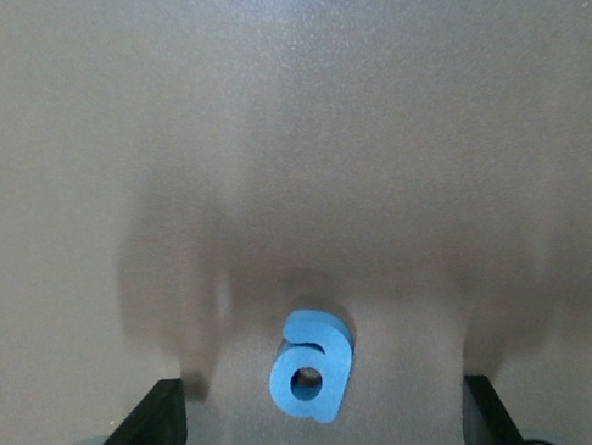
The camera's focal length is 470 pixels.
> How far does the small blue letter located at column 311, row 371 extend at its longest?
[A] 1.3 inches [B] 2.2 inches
A
